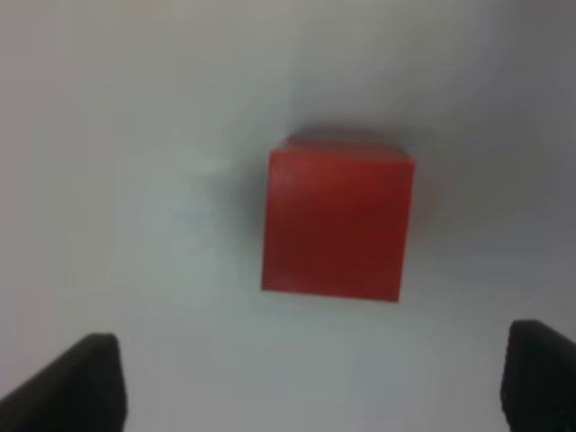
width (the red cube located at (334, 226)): 4.0 centimetres
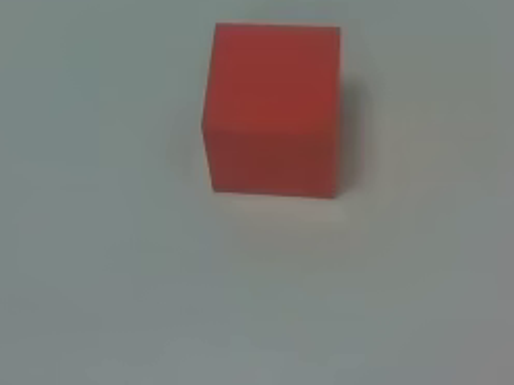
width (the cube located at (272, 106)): 4.0 centimetres
